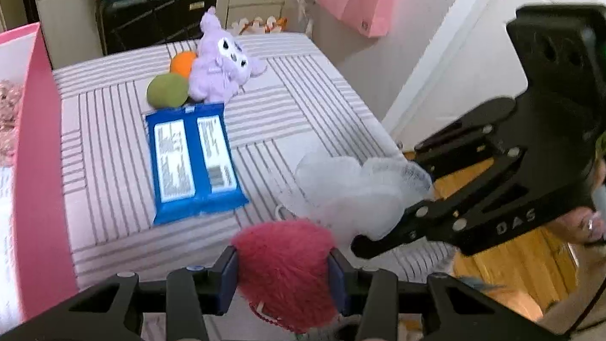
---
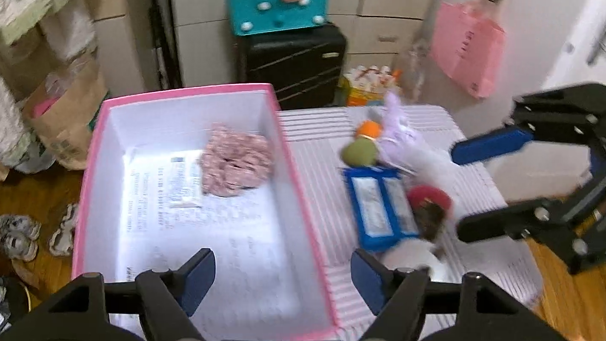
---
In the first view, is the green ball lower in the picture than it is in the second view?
No.
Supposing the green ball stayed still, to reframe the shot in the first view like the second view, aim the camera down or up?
Up.
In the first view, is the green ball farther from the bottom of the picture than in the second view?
Yes.
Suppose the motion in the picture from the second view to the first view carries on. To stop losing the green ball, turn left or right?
Left.
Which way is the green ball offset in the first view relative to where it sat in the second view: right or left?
Left.
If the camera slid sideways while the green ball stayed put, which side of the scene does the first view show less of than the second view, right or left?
Left.
